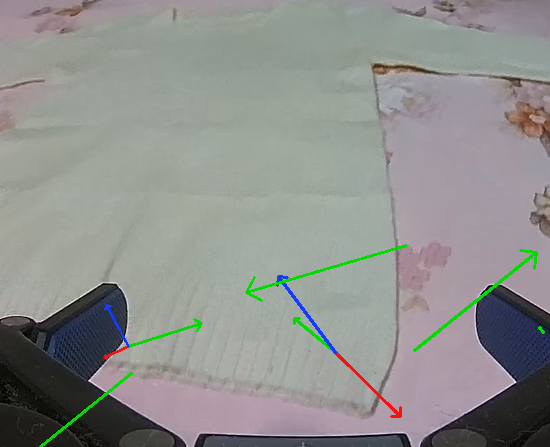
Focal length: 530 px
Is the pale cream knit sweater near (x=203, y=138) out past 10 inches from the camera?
yes
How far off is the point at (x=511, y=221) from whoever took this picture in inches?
Looking through the camera, the point at (x=511, y=221) is about 13.1 inches away.
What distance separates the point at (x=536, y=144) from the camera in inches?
Along the camera's viewing axis, the point at (x=536, y=144) is 15.4 inches out.
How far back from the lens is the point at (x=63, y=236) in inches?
The distance between the lens and the point at (x=63, y=236) is 13.8 inches.
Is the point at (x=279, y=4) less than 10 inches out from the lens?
no
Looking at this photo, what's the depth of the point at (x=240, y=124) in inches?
The camera's distance to the point at (x=240, y=124) comes out to 17.4 inches.
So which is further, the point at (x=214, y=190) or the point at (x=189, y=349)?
Of the point at (x=214, y=190) and the point at (x=189, y=349), the one farther from the camera is the point at (x=214, y=190).
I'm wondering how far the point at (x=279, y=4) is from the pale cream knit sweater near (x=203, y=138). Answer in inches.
The real-world distance between the pale cream knit sweater near (x=203, y=138) and the point at (x=279, y=4) is approximately 12.8 inches.
